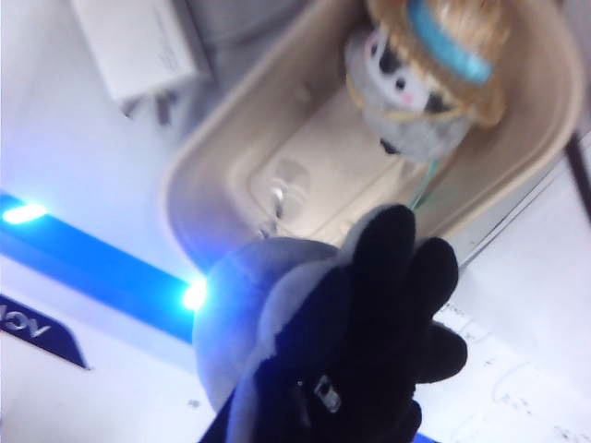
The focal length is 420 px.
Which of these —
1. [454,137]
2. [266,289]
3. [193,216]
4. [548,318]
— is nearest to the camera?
[266,289]

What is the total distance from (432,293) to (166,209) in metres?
0.129

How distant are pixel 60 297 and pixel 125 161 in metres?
0.105

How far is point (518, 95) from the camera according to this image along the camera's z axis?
0.192m

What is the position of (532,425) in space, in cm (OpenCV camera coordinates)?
(15.4, 13.7, 28.0)

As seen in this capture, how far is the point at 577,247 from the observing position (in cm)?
23.6

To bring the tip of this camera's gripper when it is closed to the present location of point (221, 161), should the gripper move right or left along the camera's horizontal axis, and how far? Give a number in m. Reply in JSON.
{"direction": "left", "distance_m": 0.033}

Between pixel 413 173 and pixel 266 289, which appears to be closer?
pixel 266 289

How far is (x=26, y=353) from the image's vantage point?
11.24 inches

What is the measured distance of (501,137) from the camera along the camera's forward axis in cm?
19.6

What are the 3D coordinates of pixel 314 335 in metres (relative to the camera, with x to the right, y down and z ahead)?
(0.003, 0.023, 0.084)

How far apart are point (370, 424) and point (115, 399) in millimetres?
261

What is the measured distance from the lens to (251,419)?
7.8cm

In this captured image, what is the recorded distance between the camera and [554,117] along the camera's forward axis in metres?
0.173

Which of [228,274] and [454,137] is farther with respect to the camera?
[454,137]

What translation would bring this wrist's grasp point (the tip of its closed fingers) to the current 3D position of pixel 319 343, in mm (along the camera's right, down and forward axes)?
(13, -12, -12)

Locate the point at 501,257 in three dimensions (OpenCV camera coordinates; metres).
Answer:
(0.115, 0.022, 0.242)

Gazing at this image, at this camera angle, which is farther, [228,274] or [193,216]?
[193,216]

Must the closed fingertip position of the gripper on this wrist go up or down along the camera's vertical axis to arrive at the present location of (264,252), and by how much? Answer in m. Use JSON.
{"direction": "up", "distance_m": 0.029}

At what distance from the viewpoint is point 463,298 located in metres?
0.252

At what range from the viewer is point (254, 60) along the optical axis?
0.711ft

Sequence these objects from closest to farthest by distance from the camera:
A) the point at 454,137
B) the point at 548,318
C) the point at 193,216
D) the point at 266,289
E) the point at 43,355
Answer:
the point at 266,289
the point at 454,137
the point at 193,216
the point at 548,318
the point at 43,355

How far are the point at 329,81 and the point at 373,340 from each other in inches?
6.06

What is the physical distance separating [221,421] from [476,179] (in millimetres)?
158

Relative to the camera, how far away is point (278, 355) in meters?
0.081

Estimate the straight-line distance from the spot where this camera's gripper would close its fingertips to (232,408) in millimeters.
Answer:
14

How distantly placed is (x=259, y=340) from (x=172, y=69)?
143mm
